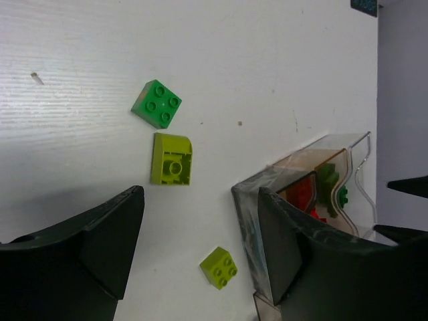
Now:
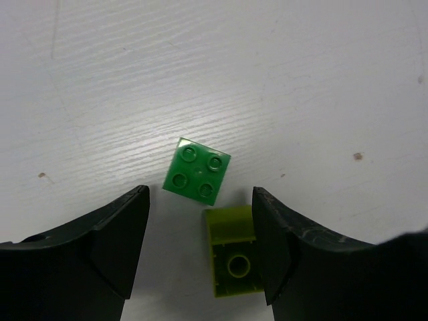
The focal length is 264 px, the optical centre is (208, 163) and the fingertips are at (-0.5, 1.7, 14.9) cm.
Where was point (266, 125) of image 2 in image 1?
[198, 89]
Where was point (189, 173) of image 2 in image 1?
[158, 103]
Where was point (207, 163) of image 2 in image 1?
[170, 100]
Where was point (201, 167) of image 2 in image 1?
[166, 102]
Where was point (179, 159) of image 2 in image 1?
[152, 92]
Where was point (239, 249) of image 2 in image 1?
[177, 158]
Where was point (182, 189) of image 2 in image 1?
[152, 112]
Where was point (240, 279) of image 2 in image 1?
[174, 176]
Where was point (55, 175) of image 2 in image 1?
[46, 79]
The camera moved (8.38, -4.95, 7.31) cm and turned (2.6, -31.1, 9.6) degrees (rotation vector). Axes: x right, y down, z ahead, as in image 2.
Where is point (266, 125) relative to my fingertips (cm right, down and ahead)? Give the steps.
Match in image 1: (198, 89)
Lens distortion: small
Corrected for the turn = (198, 89) rotated by (-2.6, 31.1, -9.6) degrees = (338, 83)
Shift in x = 338 - 266 = 72 px
Pixels from centre = 338 - 208 = 130 px
Depth = (focal length · move right - pixels from centre · move ahead) / shift = (264 · 8.38 - 130 · 7.31) / 72 = (2212.32 - 950.3) / 72 = 1262.02 / 72 = 17.5 cm
Right of the camera = (x - centre x) · depth / focal length = (266 - 208) · 17.5 / 264 = 3.8 cm
Down from the camera = (y - centre y) · depth / focal length = (125 - 163) · 17.5 / 264 = -2.5 cm
From the fingertips = (right, down, depth) - fingertips = (3.8, -2.5, 17.5) - (-0.5, 1.7, 14.9) = (4.3, -4.2, 2.6) cm
Between the fingers? no
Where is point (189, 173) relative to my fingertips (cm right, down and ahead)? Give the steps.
Match in image 1: (158, 103)
Lens distortion: small
Corrected for the turn = (158, 103) rotated by (-2.6, 31.1, -9.6) degrees = (296, 111)
Shift in x = 296 - 189 = 107 px
Pixels from centre = 296 - 208 = 88 px
Depth = (focal length · move right - pixels from centre · move ahead) / shift = (264 · 8.38 - 88 · 7.31) / 107 = (2212.32 - 643.28) / 107 = 1569.04 / 107 = 14.7 cm
Right of the camera = (x - centre x) · depth / focal length = (189 - 208) · 14.7 / 264 = -1.1 cm
Down from the camera = (y - centre y) · depth / focal length = (173 - 163) · 14.7 / 264 = 0.6 cm
From the fingertips = (right, down, depth) - fingertips = (-1.1, 0.6, 14.7) - (-0.5, 1.7, 14.9) = (-0.6, -1.1, -0.2) cm
Between the fingers? maybe
